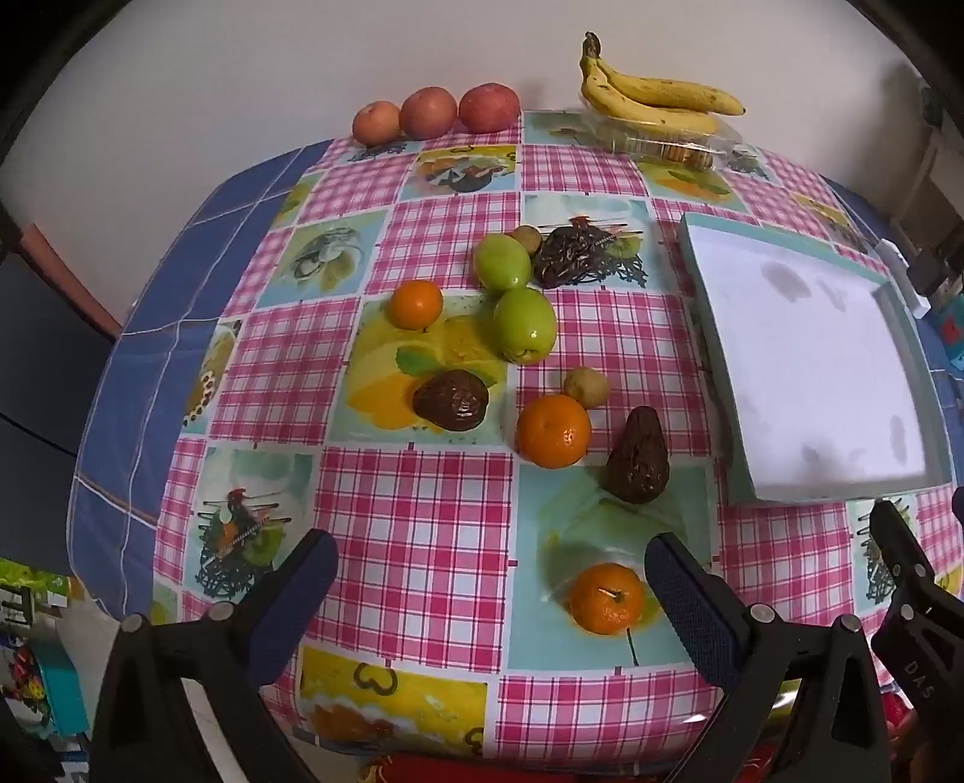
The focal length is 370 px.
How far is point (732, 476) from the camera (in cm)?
16.7
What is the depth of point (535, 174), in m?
0.291
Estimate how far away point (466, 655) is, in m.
0.160
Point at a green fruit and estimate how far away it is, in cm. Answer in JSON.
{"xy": [523, 316], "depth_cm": 19.6}
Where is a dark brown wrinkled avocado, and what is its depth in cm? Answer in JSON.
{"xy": [453, 398], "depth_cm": 18.6}
